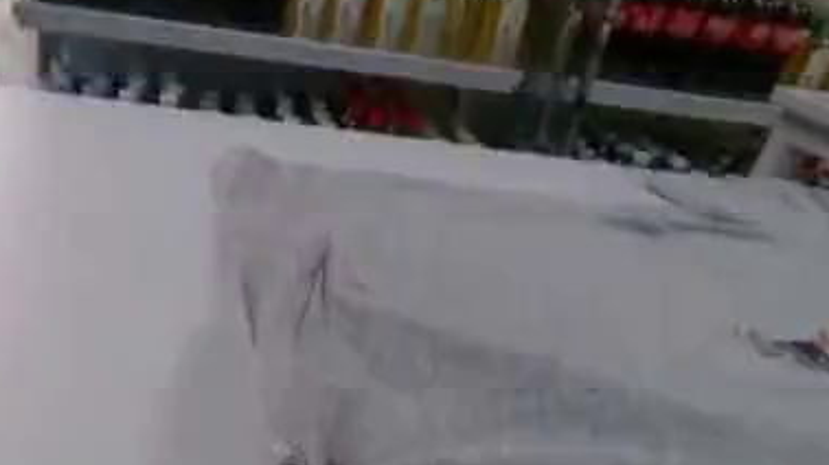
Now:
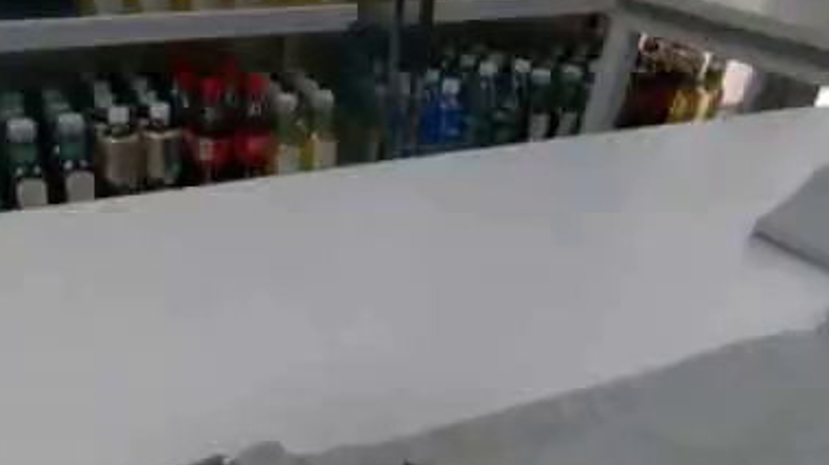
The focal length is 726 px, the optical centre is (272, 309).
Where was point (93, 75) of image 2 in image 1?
[283, 90]
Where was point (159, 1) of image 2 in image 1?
[348, 37]
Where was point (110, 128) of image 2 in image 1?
hidden
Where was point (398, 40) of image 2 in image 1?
[550, 108]
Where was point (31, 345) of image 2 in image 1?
[149, 162]
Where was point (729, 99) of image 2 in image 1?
out of view
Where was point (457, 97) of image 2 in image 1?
hidden
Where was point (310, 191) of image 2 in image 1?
[373, 144]
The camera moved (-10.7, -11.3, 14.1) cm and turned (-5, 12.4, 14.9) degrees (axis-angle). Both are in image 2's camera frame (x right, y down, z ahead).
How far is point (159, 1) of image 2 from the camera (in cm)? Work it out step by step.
Same point in image 1: (348, 37)
Lens distortion: small
With the camera's turn undone = (348, 37) rotated by (5, -12.4, -14.9) degrees = (107, -31)
Parallax in x = 107 - 159 = -52 px
Pixels from centre = 107 - 272 = -165 px
Depth = (focal length * move right - pixels from centre * move ahead) / parallax = (726 * (-10.7) - (-165) * 14.1) / (-52) = (-7768.2 - (-2326.5)) / (-52) = -5441.7 / (-52) = 104.6 cm
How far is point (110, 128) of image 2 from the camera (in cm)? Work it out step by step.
Same point in image 1: hidden, so can't triangulate
Depth by eye ≈ 111.9 cm
